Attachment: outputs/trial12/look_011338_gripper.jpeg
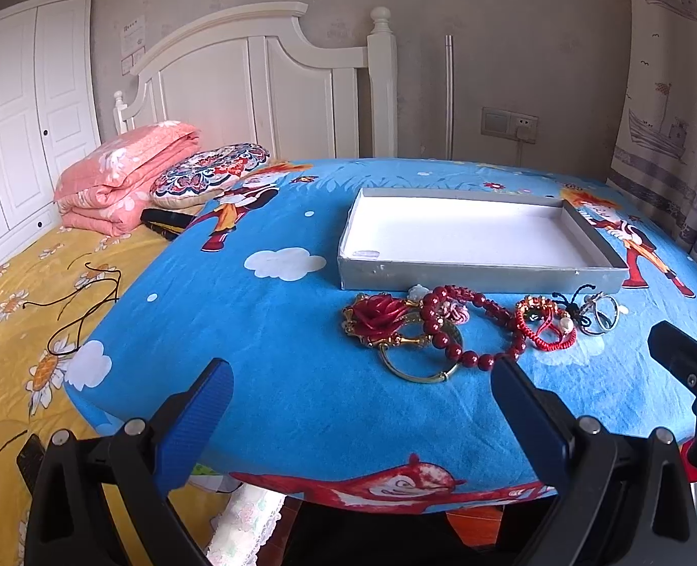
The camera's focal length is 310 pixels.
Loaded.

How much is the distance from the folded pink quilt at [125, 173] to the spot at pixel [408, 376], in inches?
42.5 in

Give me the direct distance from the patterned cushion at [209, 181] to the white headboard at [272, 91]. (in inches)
18.1 in

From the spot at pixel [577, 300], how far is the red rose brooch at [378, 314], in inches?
7.7 in

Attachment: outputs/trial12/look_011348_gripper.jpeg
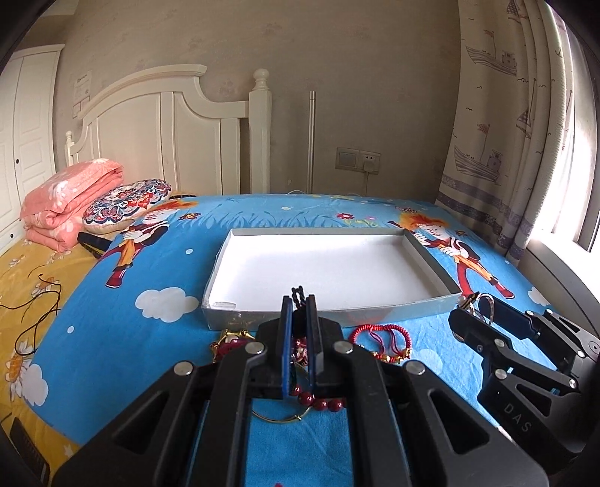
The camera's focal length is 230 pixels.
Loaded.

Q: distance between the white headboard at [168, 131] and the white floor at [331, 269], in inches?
38.2 in

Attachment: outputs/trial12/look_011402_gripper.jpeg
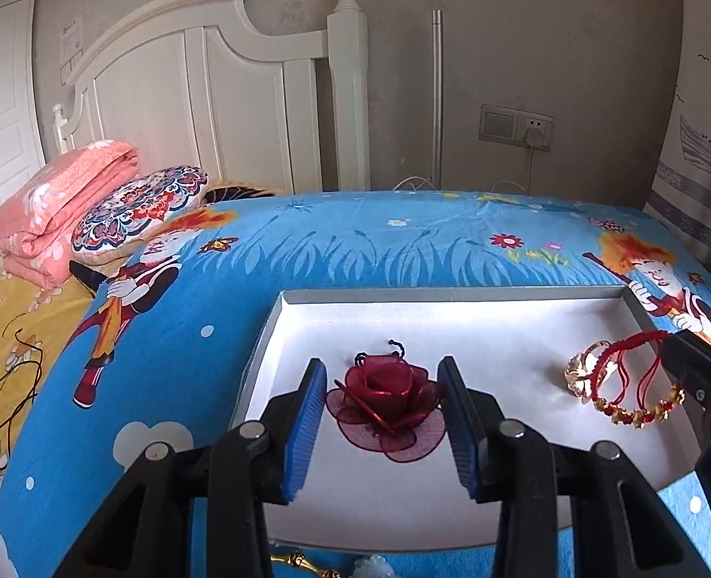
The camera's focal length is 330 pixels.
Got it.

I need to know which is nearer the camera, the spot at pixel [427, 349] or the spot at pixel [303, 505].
the spot at pixel [303, 505]

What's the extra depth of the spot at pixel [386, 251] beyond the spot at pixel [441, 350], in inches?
4.5 in

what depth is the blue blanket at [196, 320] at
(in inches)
10.6 in

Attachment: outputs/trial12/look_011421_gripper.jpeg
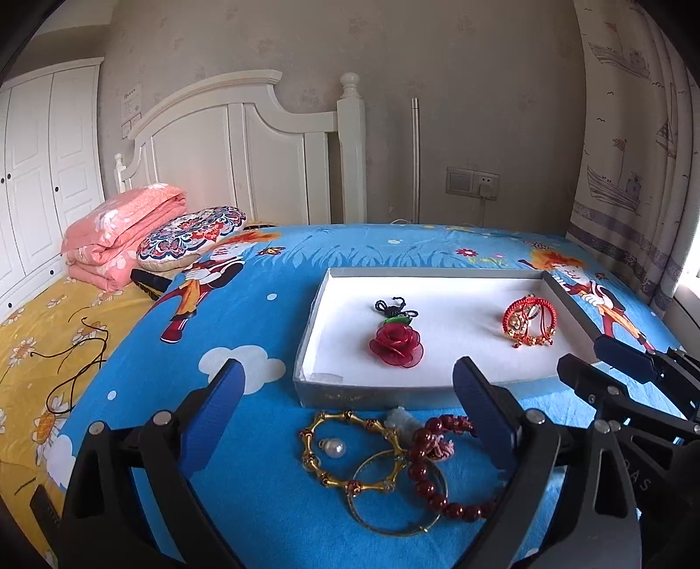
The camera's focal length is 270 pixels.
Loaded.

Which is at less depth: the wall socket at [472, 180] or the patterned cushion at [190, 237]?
the patterned cushion

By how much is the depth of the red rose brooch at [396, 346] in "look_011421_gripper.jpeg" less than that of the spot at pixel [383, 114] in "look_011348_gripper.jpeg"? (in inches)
20.7 in

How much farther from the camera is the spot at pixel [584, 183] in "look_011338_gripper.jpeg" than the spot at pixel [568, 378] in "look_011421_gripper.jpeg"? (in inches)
16.0 in

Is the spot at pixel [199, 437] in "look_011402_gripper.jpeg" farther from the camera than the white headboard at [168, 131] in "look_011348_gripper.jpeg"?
no

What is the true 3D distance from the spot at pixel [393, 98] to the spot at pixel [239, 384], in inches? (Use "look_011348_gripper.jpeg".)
38.0 in

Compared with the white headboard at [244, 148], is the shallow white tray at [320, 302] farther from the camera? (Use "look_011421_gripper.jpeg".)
no

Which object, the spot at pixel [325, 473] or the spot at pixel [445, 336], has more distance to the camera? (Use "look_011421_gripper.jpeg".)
the spot at pixel [445, 336]

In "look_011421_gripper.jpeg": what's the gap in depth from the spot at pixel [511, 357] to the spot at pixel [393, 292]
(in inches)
3.6 in

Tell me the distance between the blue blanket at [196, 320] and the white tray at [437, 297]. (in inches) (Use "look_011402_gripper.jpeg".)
8.1 in

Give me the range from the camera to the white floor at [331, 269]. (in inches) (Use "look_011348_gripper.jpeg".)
12.2 in

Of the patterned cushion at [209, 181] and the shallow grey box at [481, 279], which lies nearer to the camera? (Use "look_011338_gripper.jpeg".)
the shallow grey box

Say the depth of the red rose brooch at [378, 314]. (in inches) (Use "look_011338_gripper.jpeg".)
8.4 in

